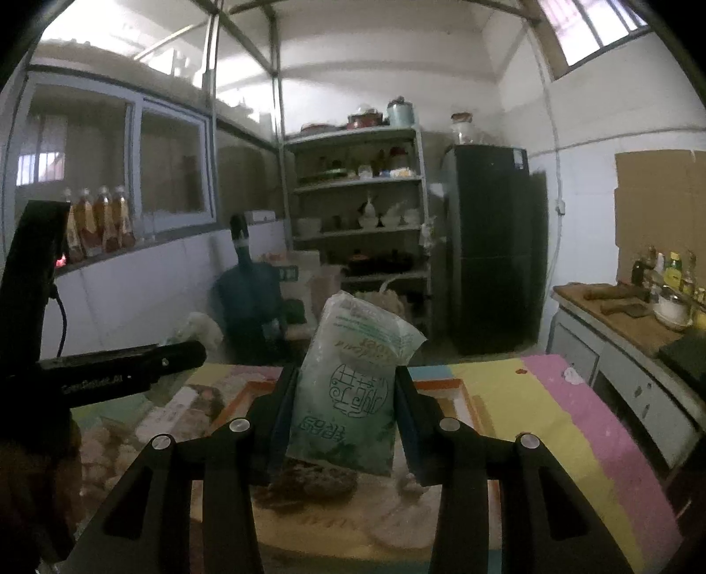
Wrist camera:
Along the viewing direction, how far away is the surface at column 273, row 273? approximately 104.3 cm
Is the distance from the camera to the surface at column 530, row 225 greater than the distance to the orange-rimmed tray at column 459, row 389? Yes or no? yes
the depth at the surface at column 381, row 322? approximately 12.4 cm
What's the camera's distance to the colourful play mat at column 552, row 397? approximately 27.9 cm
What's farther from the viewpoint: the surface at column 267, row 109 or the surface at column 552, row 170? the surface at column 267, row 109
